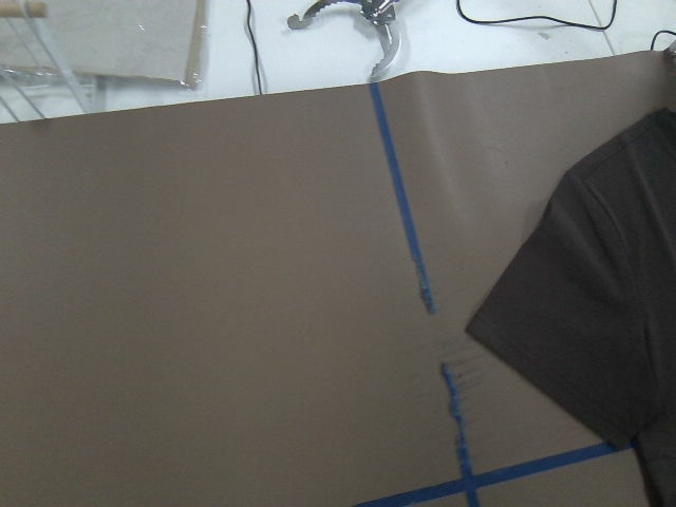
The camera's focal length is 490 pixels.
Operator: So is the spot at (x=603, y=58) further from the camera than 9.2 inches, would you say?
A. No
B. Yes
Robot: B
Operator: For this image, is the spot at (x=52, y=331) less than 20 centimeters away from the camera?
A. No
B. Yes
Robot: A
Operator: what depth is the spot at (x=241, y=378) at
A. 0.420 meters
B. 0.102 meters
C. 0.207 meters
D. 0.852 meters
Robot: A
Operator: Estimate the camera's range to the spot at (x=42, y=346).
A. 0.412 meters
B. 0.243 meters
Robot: A
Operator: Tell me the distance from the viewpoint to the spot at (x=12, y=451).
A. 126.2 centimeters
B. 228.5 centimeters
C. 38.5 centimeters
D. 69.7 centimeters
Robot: C
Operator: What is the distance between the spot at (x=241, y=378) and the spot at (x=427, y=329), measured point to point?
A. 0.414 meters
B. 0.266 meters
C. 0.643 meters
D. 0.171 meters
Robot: D
